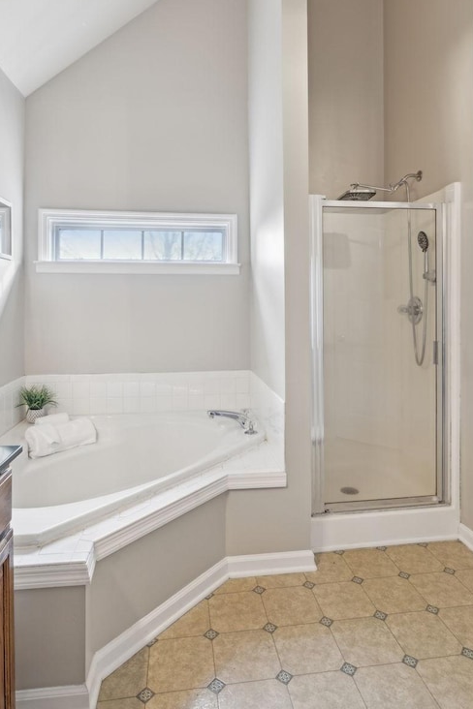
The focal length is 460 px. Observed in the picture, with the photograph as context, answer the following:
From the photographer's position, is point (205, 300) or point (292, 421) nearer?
point (292, 421)

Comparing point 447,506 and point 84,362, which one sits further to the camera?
point 84,362

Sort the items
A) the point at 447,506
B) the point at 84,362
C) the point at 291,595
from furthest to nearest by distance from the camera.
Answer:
1. the point at 84,362
2. the point at 447,506
3. the point at 291,595

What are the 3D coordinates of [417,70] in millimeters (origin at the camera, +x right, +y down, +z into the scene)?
(1133, -1786, 2770)

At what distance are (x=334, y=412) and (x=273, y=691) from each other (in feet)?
4.26

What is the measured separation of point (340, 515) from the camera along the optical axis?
2.47 meters

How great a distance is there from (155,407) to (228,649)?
1.61m

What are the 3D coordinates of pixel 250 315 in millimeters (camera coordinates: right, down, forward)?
(97, -275, 3155)

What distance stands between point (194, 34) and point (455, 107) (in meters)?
1.78

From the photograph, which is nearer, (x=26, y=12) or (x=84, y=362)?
(x=26, y=12)

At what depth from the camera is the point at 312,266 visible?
7.71ft

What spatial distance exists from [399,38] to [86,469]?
11.2 feet

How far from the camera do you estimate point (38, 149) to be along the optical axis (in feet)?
9.47

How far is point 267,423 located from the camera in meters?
2.65

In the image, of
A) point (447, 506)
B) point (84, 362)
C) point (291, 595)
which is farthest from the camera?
point (84, 362)

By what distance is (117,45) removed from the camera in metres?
2.91

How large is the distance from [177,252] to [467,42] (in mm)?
2040

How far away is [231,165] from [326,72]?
3.37ft

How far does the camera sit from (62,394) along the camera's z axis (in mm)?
3066

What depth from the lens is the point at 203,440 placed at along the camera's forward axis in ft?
9.32

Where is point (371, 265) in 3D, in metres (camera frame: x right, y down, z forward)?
(0.76, -0.50, 2.55)

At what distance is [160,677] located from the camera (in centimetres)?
167

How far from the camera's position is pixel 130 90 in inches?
116
